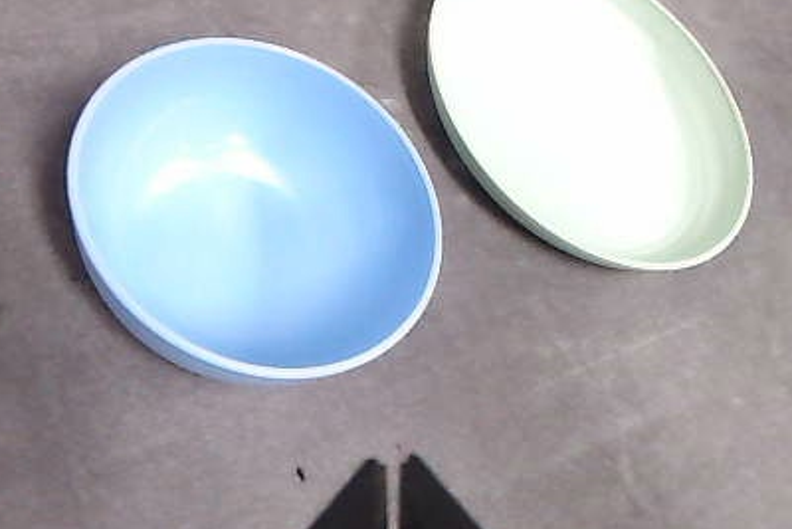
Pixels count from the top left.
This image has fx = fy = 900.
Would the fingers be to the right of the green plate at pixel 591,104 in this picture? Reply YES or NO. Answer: NO
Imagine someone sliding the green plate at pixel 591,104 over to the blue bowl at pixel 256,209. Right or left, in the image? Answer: Left
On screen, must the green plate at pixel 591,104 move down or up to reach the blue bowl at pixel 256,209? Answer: Down
